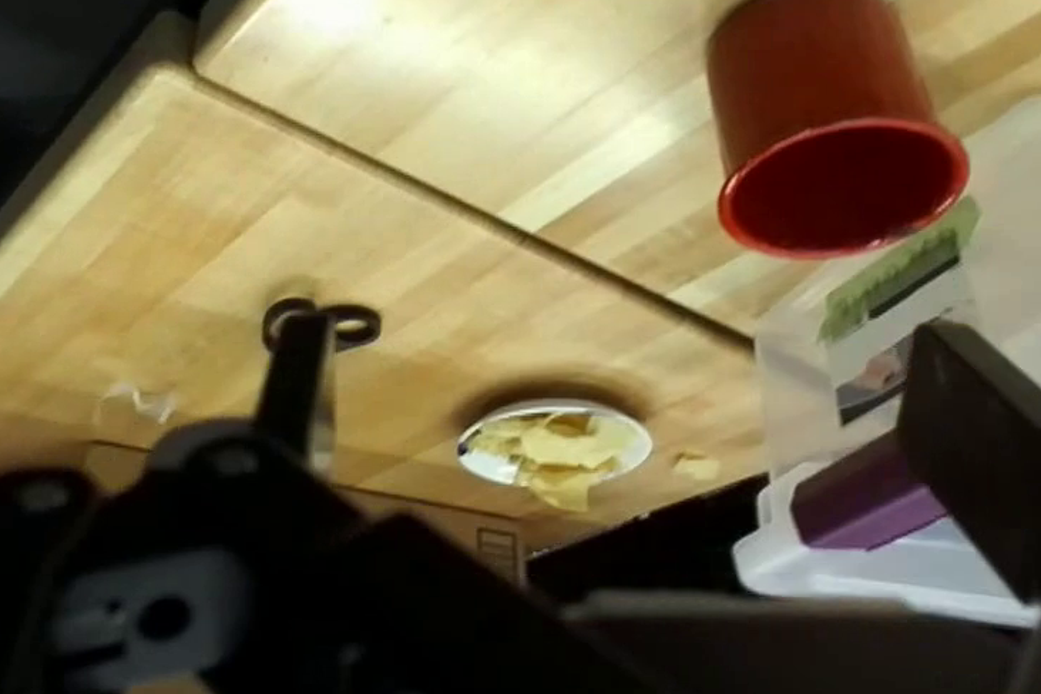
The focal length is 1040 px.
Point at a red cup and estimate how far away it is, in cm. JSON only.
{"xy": [843, 160], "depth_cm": 44.3}
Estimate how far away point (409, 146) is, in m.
0.50
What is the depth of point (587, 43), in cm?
44.0
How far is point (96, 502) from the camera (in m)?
0.11
